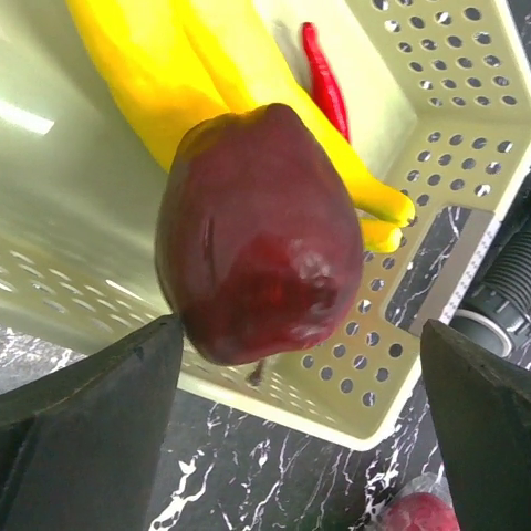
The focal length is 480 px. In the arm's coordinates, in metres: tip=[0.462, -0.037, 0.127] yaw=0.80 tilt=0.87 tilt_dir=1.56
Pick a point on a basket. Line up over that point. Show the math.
Basket: pixel (3, 177)
Where the gripper would land: (155, 254)
Offset right in the image ≈ -0.056 m
Offset up in the image ≈ 0.040 m
Image right, in the arm's axes = (cos(yaw), sin(yaw)) = (cos(0.80), sin(0.80)) = (0.697, 0.717)
Image up, in the arm's axes = (-sin(yaw), cos(yaw)) = (-0.717, 0.697)
Move = offset right × image right + offset up × image up = -0.056 × (0.697, 0.717) + 0.040 × (-0.717, 0.697) = (-0.068, -0.012) m
Goal = tip + move = (0.462, -0.037) + (-0.068, -0.012) = (0.394, -0.049) m
Distance to move = √((-0.068)² + (-0.012)²) = 0.069 m
Lined up before moving (within 0.02 m)? 0.069 ≥ 0.02, so no
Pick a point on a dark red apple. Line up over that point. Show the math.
Dark red apple: pixel (258, 237)
Where the gripper would land: (155, 254)
Offset right in the image ≈ -0.017 m, ignoring height (the point only appears right of the landing spot because of the viewpoint)
Offset up in the image ≈ 0.032 m
Image right, in the arm's axes = (cos(yaw), sin(yaw)) = (cos(0.80), sin(0.80)) = (0.697, 0.717)
Image up, in the arm's axes = (-sin(yaw), cos(yaw)) = (-0.717, 0.697)
Move = offset right × image right + offset up × image up = -0.017 × (0.697, 0.717) + 0.032 × (-0.717, 0.697) = (-0.035, 0.010) m
Goal = tip + move = (0.462, -0.037) + (-0.035, 0.010) = (0.427, -0.027) m
Distance to move = √((-0.035)² + 0.010²) = 0.036 m
Lined up before moving (within 0.02 m)? 0.036 ≥ 0.02, so no
